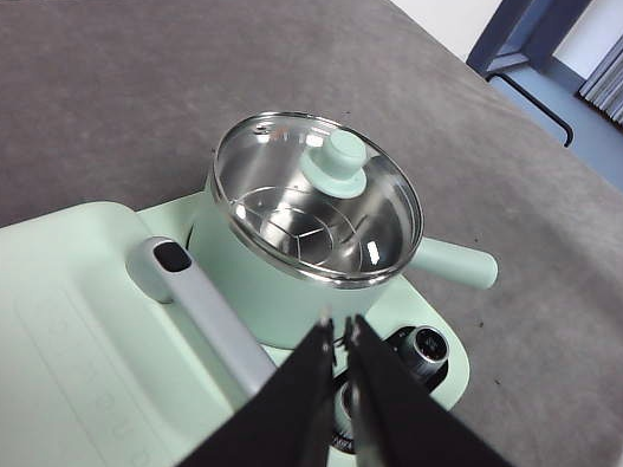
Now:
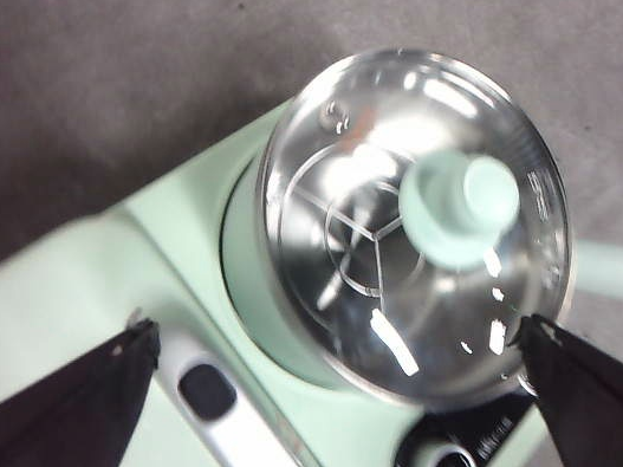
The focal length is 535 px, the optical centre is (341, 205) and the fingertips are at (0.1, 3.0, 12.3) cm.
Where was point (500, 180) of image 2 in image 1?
[354, 142]
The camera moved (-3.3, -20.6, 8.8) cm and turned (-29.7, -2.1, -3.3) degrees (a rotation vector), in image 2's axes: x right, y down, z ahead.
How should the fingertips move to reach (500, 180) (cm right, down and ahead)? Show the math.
In image 1: (354, 142)
Lens distortion: small
Without the rotation = (354, 142) rotated by (29.7, 2.1, 3.3) degrees = (393, -188)
Shift in y = -188 − 180 = -368 px
Pixels from centre = -188 − 205 = -393 px
Depth = (focal length × move down − pixels from centre × move ahead) / shift = (535 × (-20.6) − (-393) × 8.8) / (-368) = (-11021 − (-3458.4)) / (-368) = -7562.6 / (-368) = 20.6 cm
Right of the camera = (x − centre x) × depth / focal length = (500 − 341) × 20.6 / 535 = 6.1 cm
Down from the camera = (y − centre y) × depth / focal length = (180 − 205) × 20.6 / 535 = -1.0 cm
From the fingertips = (right, down, depth) − fingertips = (6.1, -1.0, 20.6) − (0.1, 3.0, 12.3) = (6.0, -4.0, 8.3) cm
If I closed now, would that point be between the fingertips? no
